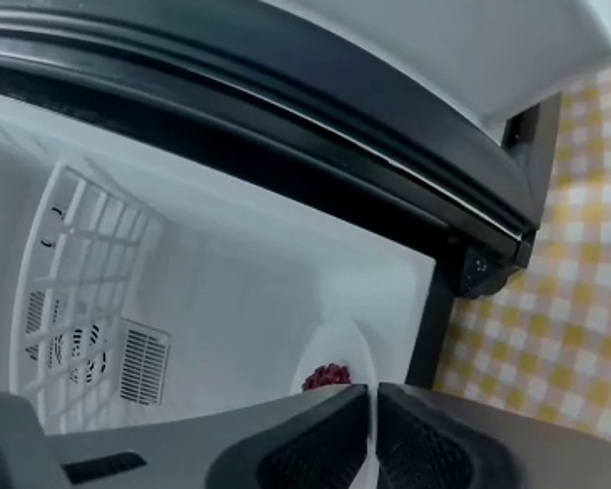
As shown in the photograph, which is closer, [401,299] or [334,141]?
[334,141]

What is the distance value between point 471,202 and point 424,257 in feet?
0.162

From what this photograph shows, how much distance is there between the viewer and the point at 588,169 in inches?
3.13

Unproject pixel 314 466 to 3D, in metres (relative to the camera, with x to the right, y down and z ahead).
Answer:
(-0.001, 0.072, 0.067)

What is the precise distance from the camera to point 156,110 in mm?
84

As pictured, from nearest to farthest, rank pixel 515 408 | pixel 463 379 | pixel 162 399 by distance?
pixel 515 408, pixel 463 379, pixel 162 399

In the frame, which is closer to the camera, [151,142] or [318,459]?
[318,459]

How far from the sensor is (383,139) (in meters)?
0.070

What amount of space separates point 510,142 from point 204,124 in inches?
4.80

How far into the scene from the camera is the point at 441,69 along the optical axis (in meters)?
0.064

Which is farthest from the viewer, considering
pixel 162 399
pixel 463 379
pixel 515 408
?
pixel 162 399

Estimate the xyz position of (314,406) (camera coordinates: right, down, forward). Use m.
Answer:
(0.001, 0.057, 0.081)

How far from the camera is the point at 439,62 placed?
63 millimetres

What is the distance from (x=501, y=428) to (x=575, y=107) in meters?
0.186

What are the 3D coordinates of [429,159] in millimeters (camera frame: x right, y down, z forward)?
(38, -28, 71)

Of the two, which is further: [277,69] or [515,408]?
[515,408]

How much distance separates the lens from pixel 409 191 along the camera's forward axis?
83 millimetres

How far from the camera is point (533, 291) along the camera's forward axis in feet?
0.325

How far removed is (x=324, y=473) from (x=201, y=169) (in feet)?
0.414

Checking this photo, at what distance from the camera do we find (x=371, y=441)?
93 millimetres

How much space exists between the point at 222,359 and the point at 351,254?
0.773 ft

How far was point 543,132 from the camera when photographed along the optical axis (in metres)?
0.075

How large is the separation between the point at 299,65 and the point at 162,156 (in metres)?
0.072
